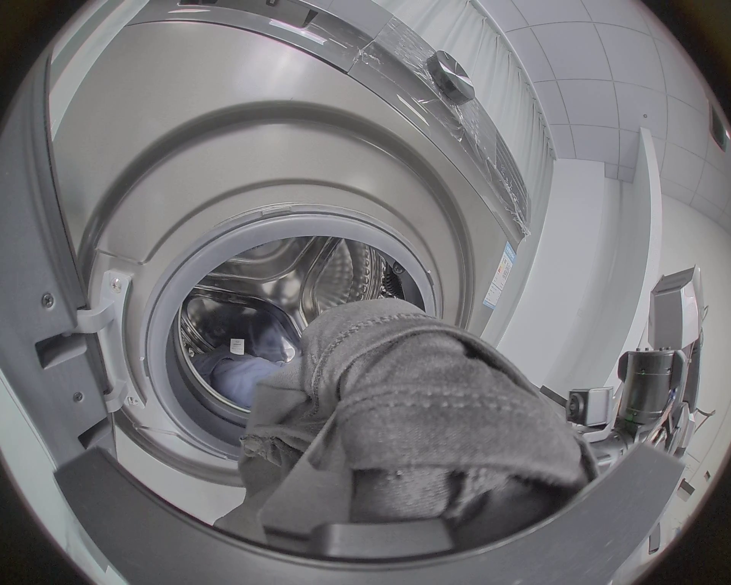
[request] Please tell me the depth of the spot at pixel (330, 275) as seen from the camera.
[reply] Roughly 18.7 inches.
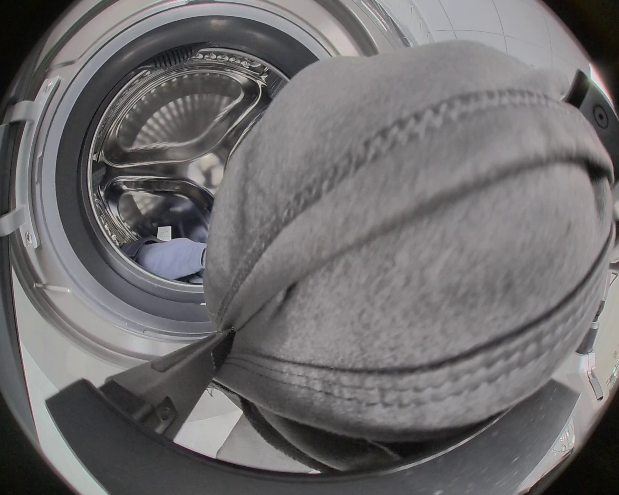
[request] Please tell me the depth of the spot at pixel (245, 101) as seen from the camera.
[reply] Roughly 12.0 inches.
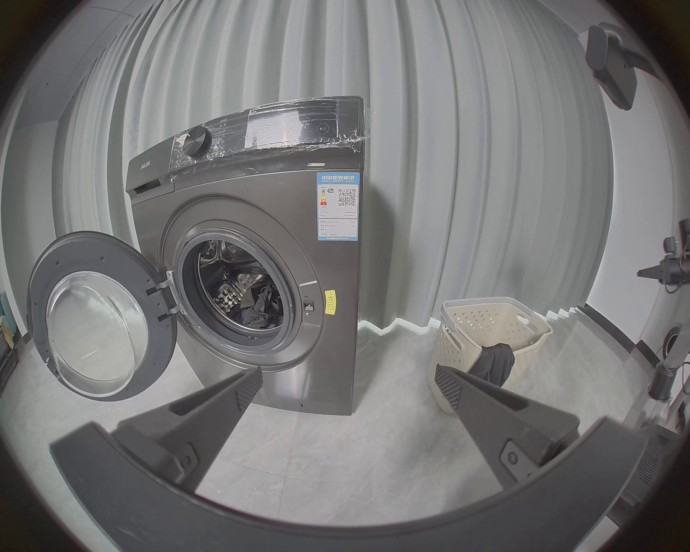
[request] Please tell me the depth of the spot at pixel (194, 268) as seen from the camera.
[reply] Roughly 16.5 inches.
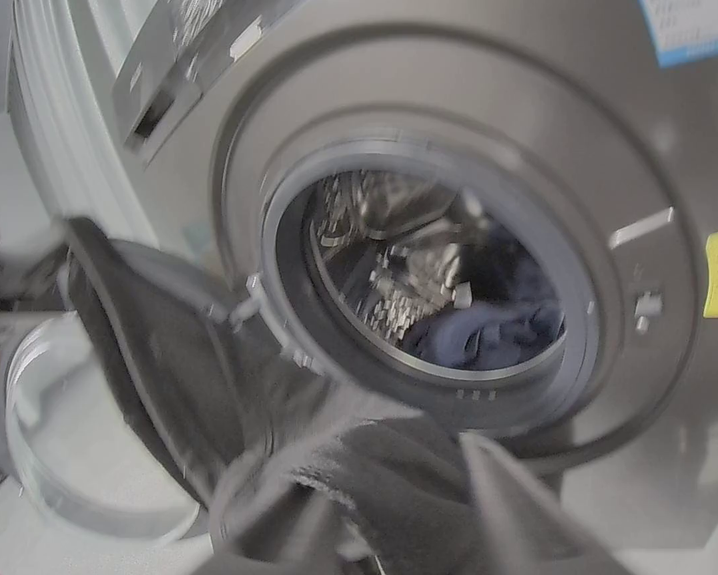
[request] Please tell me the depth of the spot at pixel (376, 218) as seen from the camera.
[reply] Roughly 25.3 inches.
